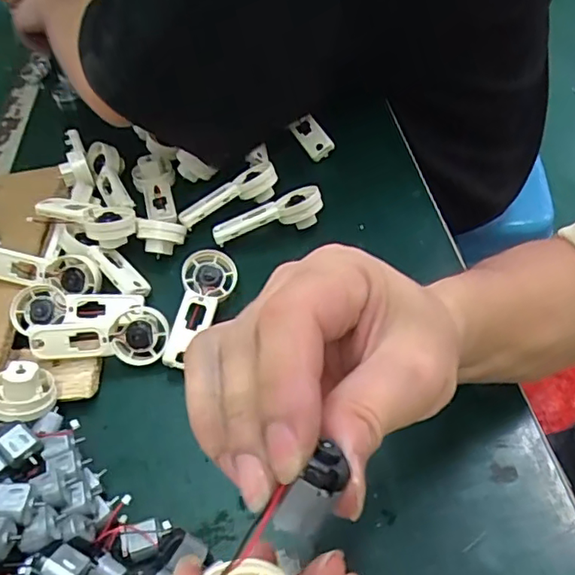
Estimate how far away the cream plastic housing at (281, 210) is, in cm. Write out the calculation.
Endpoints: (216, 243), (323, 200)
Physical size ≈ 9.6 cm
Apparent size = √((323 − 216)² + (243 − 200)²) = 115 px
Focal length ≈ 560 px
Distance = focal length × physical size ÷ apparent size = 560 × 9.6 ÷ 115 = 46.7 cm
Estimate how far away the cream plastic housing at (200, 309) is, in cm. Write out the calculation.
Endpoints: (207, 249), (181, 369)
Physical size ≈ 9.0 cm
Apparent size = √((207 − 181)² + (369 − 249)²) = 123 px
Distance = focal length × physical size ÷ apparent size = 560 × 9.0 ÷ 123 = 41.0 cm
